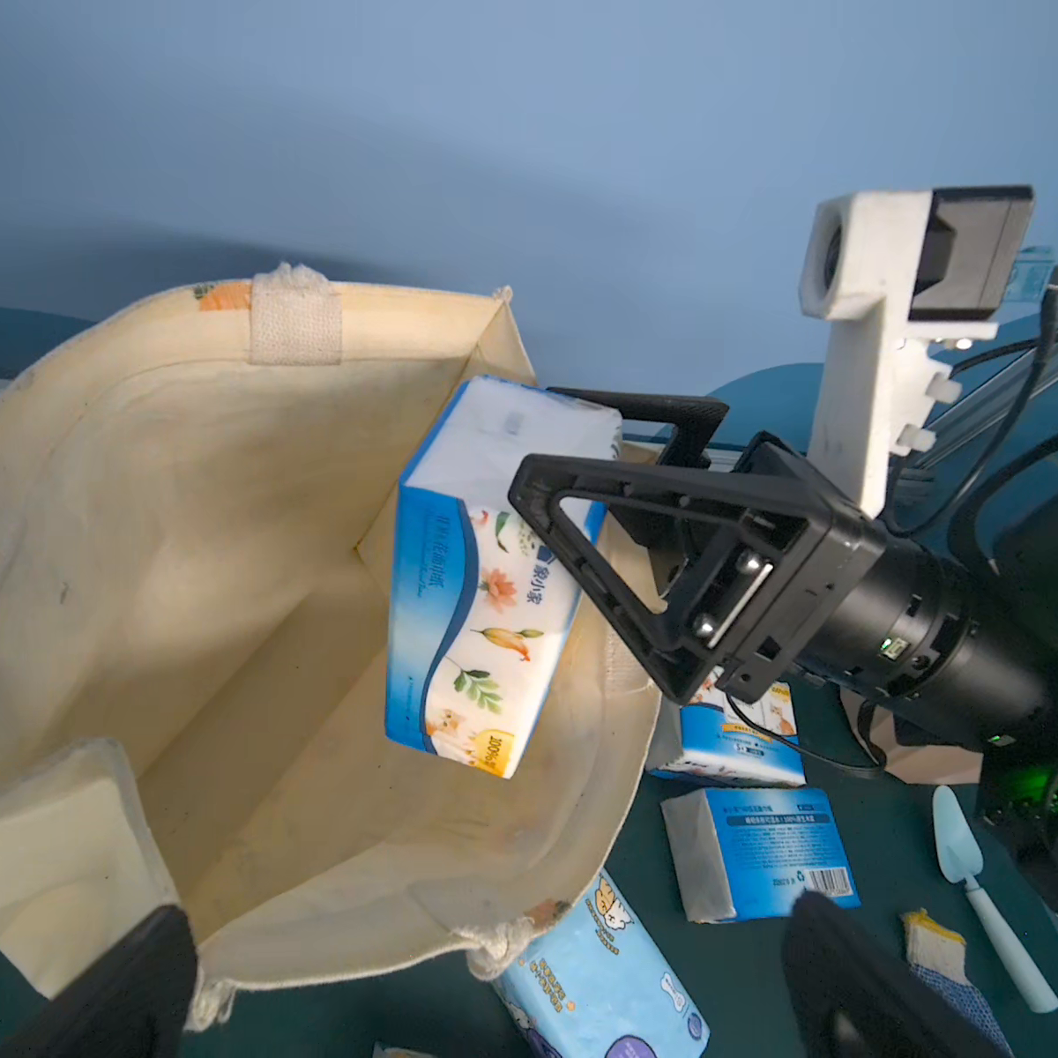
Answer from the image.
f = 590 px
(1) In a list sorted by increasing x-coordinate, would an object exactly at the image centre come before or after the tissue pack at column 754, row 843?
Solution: Before
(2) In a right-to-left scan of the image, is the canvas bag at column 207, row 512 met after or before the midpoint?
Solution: After
